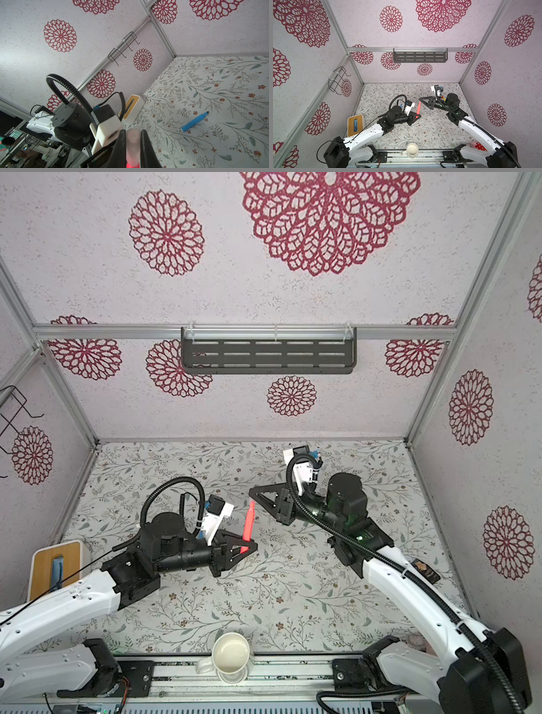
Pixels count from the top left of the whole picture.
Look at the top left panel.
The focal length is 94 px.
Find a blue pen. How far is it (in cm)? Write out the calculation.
Pixel: (193, 121)
Edge pixels: (182, 130), (208, 112)
Span in the image = sqrt((208 - 182)**2 + (130 - 112)**2) = 32 px
Real span ~ 11.7 cm
Depth = focal length * real span / span in the image = 94 * 11.7 / 32 = 34.4 cm
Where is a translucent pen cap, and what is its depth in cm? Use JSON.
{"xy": [132, 145], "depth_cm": 7.4}
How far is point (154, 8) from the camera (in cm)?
65.8
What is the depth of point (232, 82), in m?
0.377
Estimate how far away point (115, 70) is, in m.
0.714
